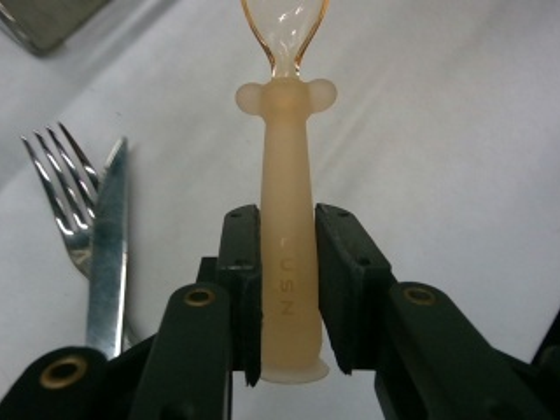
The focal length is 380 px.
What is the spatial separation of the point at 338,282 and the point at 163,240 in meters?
0.100

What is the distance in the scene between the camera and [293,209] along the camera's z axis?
84 mm

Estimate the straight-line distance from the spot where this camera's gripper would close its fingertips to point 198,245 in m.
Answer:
0.055

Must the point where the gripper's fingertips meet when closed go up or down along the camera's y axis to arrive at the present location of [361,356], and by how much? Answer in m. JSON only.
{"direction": "down", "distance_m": 0.020}

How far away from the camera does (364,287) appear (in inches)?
2.75

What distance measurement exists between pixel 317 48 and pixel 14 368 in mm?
190

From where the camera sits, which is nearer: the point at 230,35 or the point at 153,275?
the point at 153,275

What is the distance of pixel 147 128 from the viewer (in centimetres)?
16.9

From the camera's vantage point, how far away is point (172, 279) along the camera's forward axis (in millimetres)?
151

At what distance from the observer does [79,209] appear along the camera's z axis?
0.502 feet

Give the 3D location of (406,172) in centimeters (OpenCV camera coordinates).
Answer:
(5.6, -1.7, 17.1)

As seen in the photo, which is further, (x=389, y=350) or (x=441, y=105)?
(x=441, y=105)

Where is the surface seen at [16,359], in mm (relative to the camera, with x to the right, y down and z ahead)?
(-101, 57, 138)

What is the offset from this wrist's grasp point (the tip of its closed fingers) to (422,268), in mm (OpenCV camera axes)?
(56, 16, 45)

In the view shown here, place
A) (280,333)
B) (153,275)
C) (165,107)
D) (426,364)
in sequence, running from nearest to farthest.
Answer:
(426,364), (280,333), (153,275), (165,107)

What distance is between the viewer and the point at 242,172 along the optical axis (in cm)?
16.6

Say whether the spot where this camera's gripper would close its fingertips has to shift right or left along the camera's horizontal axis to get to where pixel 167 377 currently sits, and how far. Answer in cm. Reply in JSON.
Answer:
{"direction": "left", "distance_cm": 1.7}

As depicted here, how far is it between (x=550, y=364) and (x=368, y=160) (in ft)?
0.404

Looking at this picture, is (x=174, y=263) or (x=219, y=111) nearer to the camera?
(x=174, y=263)

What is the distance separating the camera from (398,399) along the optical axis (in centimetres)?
6.3

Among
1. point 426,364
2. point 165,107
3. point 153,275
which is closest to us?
point 426,364

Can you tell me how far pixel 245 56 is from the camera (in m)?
0.183

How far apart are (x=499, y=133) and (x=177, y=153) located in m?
0.147

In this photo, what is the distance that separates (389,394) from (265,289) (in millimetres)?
31

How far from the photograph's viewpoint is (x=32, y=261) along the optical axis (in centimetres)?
14.9

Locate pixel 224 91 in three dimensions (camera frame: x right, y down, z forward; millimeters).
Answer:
(-26, -55, 177)

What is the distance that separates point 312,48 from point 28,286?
165mm
